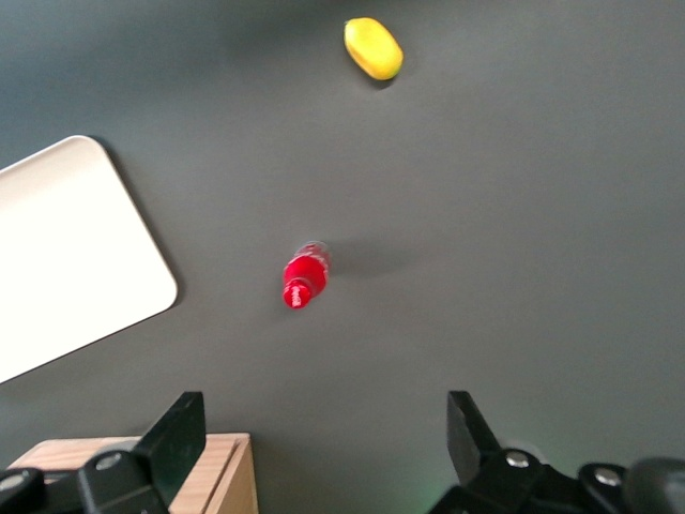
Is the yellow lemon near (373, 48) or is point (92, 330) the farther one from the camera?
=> point (92, 330)
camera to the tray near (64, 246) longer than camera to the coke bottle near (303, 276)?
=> yes
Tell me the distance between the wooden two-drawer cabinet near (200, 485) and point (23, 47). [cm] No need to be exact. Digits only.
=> 62
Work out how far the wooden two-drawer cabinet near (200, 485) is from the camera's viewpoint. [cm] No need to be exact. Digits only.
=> 53
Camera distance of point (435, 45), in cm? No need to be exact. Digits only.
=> 54
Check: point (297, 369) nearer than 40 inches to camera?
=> yes
